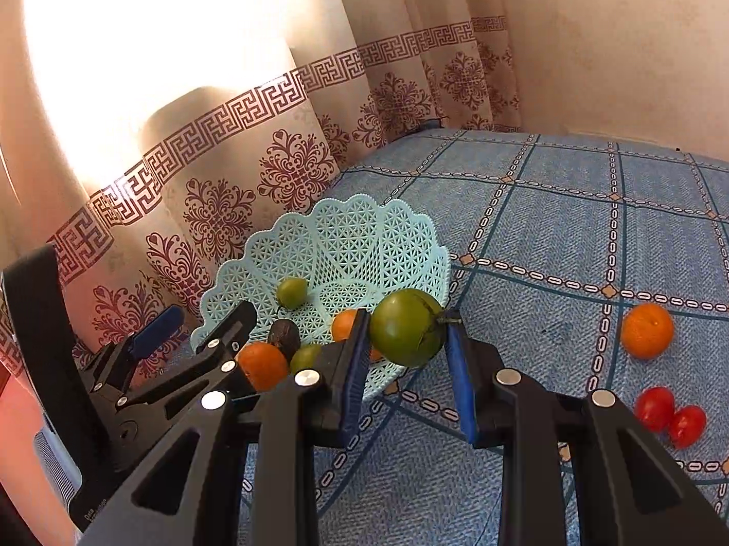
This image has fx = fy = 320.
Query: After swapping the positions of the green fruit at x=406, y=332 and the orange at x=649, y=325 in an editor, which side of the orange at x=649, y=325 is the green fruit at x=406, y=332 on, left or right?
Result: right
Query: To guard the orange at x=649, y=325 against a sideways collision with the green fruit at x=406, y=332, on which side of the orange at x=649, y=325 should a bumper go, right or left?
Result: left
